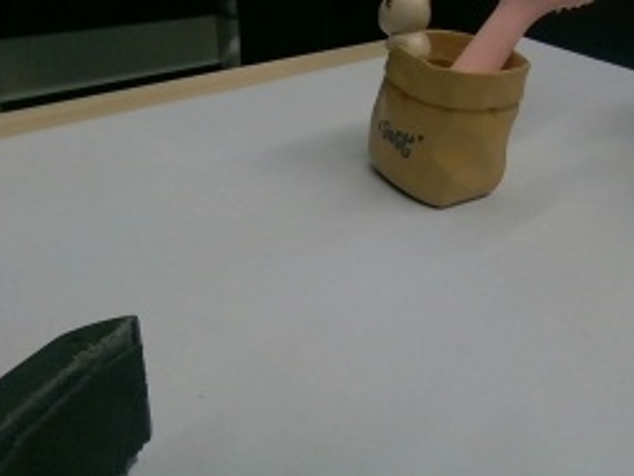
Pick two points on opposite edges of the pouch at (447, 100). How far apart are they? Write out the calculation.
True size ≈ 10.5 cm
Edge pixels: (424, 202), (463, 33)
Size in the image = √((463 − 424)² + (202 − 33)²) = 173 px
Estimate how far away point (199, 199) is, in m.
0.300
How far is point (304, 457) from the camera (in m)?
0.182
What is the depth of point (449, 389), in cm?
21.1
